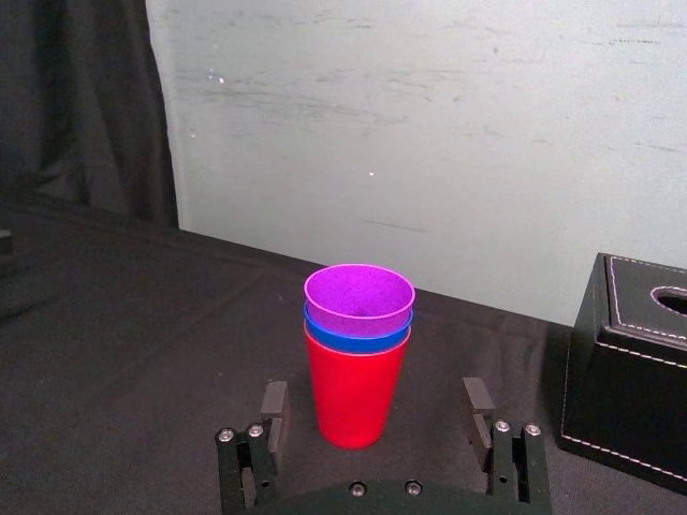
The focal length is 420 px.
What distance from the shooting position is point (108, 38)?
0.769m

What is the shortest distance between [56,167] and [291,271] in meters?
0.602

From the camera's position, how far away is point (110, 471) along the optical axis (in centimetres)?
24.8

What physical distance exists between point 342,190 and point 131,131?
0.445 meters

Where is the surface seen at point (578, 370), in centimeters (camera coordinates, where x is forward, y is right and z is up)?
(28.3, 15.6, -7.2)

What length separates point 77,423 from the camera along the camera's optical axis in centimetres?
27.8

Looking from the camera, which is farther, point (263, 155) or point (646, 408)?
point (263, 155)

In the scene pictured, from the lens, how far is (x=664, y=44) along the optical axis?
52.9 cm

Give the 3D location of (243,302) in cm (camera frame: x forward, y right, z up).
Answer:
(42.7, -10.5, -3.8)

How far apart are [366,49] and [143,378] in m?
0.593

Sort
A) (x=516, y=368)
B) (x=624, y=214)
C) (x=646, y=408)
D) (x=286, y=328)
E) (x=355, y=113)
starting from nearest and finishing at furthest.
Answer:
(x=646, y=408)
(x=516, y=368)
(x=286, y=328)
(x=624, y=214)
(x=355, y=113)

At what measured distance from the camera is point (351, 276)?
0.276m

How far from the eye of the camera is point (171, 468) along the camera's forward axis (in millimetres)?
252

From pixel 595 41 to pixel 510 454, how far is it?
0.613 meters

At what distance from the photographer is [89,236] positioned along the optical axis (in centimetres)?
55.7

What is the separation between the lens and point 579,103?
58.9cm

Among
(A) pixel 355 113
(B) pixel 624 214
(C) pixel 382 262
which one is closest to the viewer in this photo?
(B) pixel 624 214

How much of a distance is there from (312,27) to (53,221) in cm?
50.4

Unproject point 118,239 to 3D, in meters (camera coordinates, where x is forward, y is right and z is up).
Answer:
(0.550, -0.300, 0.032)

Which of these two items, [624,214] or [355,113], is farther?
[355,113]

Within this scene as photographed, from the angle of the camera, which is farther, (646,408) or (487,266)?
(487,266)

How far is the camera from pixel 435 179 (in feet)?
2.334
